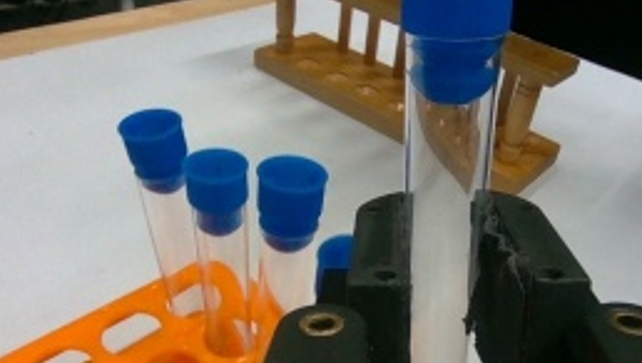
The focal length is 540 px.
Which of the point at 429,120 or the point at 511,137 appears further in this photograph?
the point at 511,137

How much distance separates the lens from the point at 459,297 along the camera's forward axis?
0.084 m

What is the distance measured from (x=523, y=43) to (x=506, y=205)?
250mm

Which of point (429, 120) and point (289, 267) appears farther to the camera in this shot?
point (289, 267)

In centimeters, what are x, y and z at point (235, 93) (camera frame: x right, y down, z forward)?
(-6.2, -6.5, 42.0)

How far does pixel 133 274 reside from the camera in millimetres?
266

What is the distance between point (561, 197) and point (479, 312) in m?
0.277

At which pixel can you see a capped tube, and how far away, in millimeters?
[444, 187], 78 millimeters

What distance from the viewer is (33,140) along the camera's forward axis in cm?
35.3

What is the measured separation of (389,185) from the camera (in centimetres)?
33.6

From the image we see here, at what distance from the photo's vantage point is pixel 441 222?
0.079 m

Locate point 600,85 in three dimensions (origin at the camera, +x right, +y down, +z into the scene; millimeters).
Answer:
(260, -90, 479)

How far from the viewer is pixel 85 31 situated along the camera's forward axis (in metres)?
0.544

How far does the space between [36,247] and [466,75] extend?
0.870ft

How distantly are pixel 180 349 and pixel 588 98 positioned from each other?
41.9 centimetres

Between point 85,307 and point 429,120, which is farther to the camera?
point 85,307

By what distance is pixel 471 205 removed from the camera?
0.079 meters

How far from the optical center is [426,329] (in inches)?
3.33
